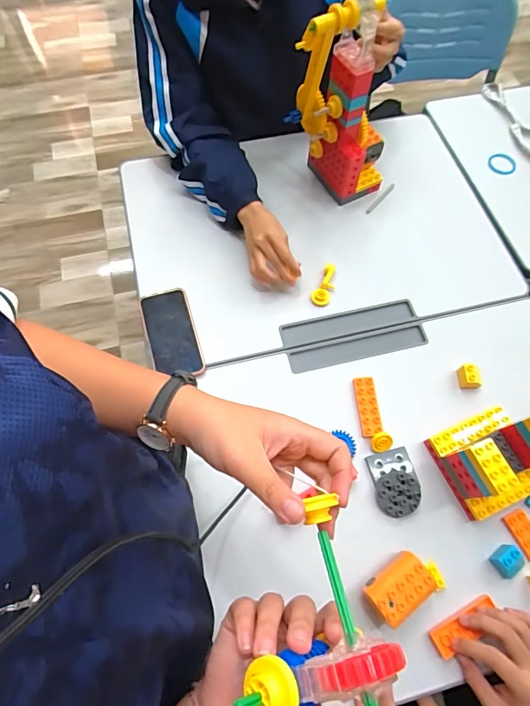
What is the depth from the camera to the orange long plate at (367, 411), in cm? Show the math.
Edges: (359, 377), (371, 438)
Actual span across the line of sight ≈ 9.7 cm
Span in the image = √((371 - 359)² + (438 - 377)²) = 62 px
Focal length ≈ 410 px
Distance from the camera = focal length · actual span / span in the image = 410 · 9.7 / 62 = 64.1 cm
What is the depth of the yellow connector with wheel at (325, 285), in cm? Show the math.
Edges: (335, 266), (314, 305)
Actual span across the line of sight ≈ 7.8 cm
Span in the image = √((335 - 314)² + (305 - 266)²) = 44 px
Distance from the camera = focal length · actual span / span in the image = 410 · 7.8 / 44 = 72.7 cm
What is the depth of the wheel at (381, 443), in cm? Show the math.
Edges: (370, 442), (393, 442)
Actual span across the line of sight ≈ 3.4 cm
Span in the image = 393 - 370 = 23 px
Distance from the camera = focal length · actual span / span in the image = 410 · 3.4 / 23 = 60.6 cm
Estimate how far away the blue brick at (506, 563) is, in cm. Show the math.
Edges: (497, 548), (518, 573)
Actual span across the line of sight ≈ 4.4 cm
Span in the image = √((518 - 497)² + (573 - 548)²) = 33 px
Distance from the camera = focal length · actual span / span in the image = 410 · 4.4 / 33 = 54.7 cm
